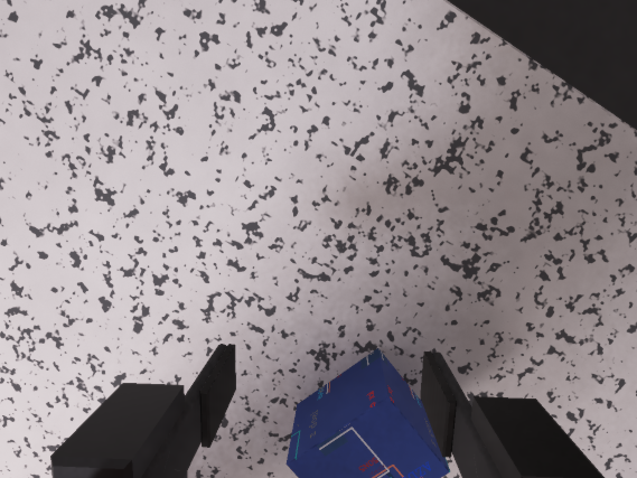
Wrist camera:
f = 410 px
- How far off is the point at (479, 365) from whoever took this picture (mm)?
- About 303 millimeters.
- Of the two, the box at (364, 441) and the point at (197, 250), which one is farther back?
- the point at (197, 250)
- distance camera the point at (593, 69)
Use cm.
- 104.5 centimeters.
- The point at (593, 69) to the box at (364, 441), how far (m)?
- I get 1.180 meters.
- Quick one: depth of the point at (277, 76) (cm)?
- 27.4 centimeters.
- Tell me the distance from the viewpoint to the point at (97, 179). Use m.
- It's roughly 0.293 meters from the lens.
